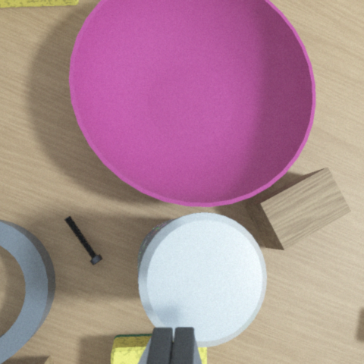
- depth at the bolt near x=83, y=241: 27.4 cm
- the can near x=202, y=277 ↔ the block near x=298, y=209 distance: 13.1 cm
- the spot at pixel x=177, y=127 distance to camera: 29.9 cm
